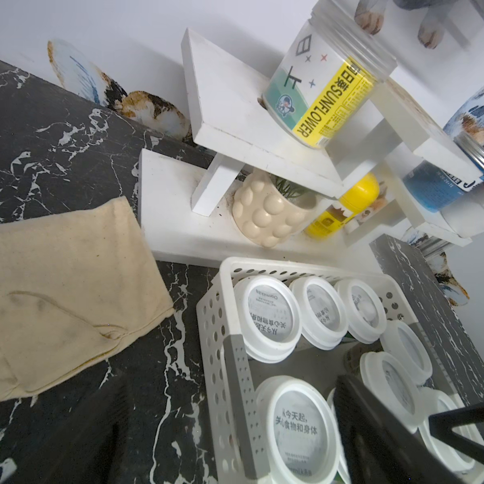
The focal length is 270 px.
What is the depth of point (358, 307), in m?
0.304
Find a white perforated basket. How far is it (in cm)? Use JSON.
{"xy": [218, 311], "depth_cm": 25.1}
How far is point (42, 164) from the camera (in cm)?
28.3
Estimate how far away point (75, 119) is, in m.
0.344
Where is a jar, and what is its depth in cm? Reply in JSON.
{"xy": [333, 64], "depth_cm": 21.2}
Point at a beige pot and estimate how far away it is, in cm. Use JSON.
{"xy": [266, 215], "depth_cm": 33.6}
